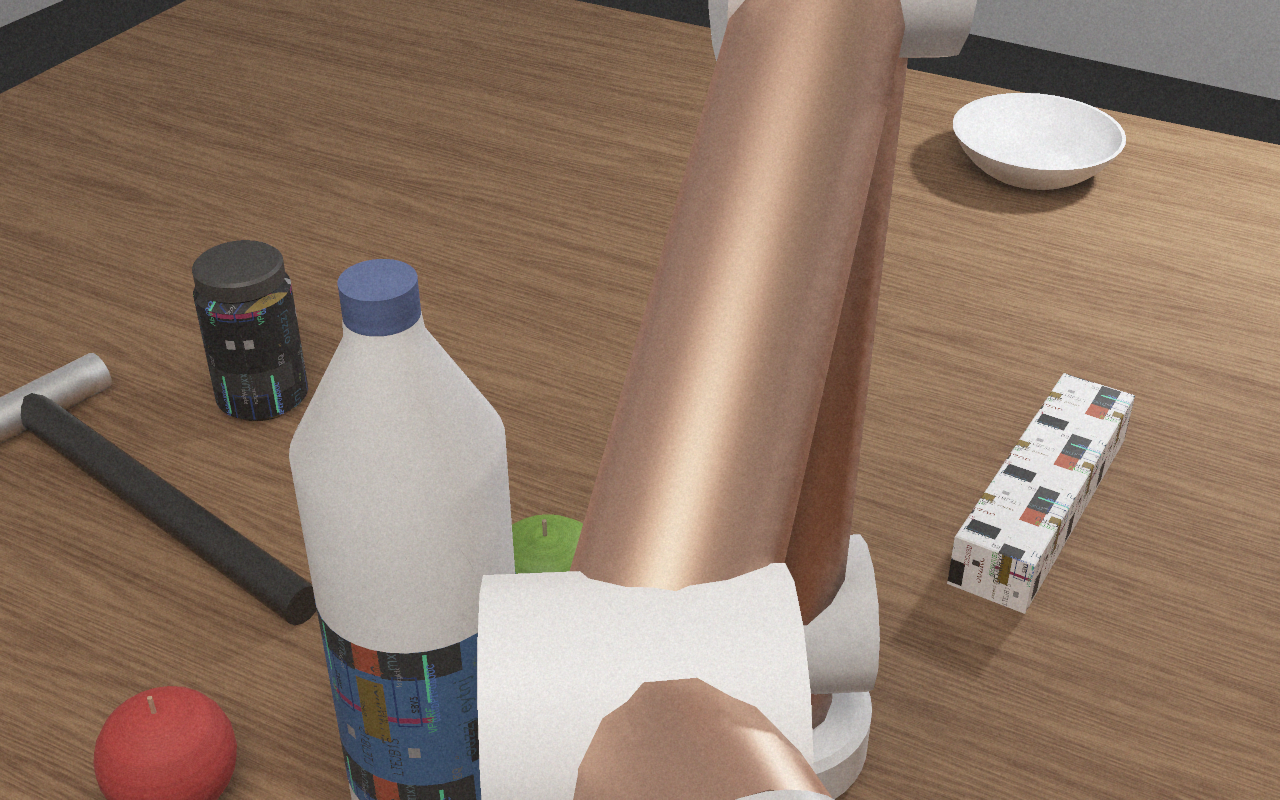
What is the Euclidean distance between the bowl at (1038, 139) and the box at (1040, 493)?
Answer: 52.6 cm
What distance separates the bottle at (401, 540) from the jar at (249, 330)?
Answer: 41.3 cm
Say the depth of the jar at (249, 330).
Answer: 95.9 cm
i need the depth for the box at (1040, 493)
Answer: 88.8 cm
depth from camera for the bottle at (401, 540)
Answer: 59.0 cm
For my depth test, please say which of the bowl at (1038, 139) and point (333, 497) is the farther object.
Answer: the bowl at (1038, 139)
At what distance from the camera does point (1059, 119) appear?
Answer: 131.4 cm
